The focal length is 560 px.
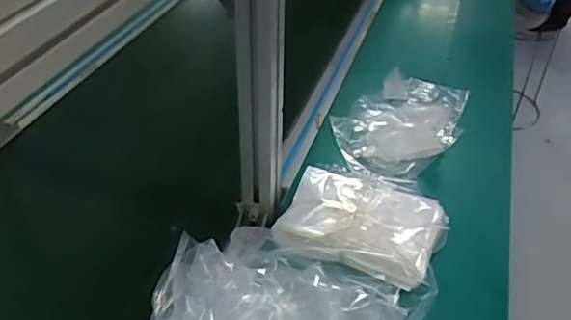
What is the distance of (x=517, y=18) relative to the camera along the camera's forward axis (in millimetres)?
2303

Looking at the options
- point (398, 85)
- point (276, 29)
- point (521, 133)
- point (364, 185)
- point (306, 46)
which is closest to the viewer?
point (276, 29)

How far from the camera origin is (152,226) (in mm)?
750

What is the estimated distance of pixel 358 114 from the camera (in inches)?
36.60

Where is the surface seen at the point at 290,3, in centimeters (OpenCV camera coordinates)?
(1.4, -40.6, 144.5)

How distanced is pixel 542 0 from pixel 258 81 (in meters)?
1.985

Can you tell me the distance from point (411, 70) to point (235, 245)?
66.98 inches

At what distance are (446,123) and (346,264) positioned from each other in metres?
0.366

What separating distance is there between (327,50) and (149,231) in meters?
0.890

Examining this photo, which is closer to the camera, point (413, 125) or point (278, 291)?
point (278, 291)

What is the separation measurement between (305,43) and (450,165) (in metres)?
0.726

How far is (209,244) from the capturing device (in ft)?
2.092

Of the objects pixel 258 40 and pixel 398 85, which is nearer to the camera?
pixel 258 40

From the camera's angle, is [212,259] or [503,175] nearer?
[212,259]

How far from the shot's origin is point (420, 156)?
84.0 centimetres

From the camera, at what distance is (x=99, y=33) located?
695 mm

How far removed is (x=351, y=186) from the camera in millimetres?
733

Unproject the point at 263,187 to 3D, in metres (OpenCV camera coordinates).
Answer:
(-0.027, 0.035, 0.702)

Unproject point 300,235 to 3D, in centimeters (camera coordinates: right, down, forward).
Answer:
(1.8, 9.1, 67.1)

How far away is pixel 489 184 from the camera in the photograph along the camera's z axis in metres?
0.865

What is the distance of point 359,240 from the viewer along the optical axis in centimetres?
65.9

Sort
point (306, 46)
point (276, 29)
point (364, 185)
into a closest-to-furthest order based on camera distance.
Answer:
point (276, 29) < point (364, 185) < point (306, 46)

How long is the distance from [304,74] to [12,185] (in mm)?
815
